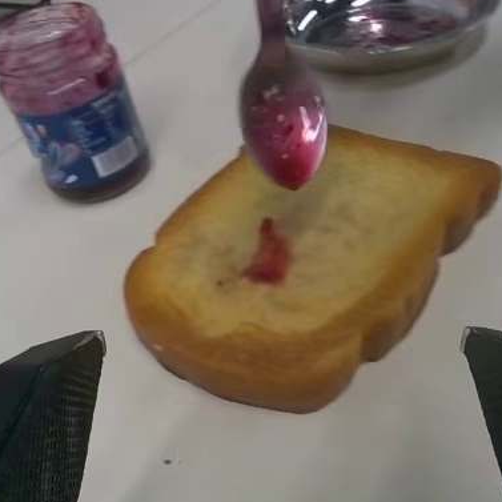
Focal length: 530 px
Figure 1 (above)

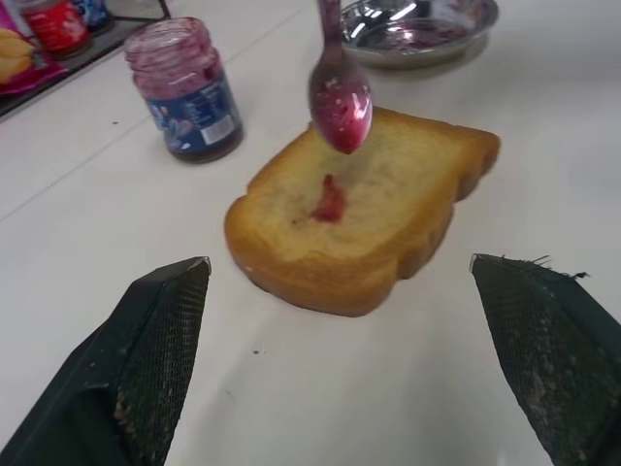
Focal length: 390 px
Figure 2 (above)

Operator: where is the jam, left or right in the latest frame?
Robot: Left
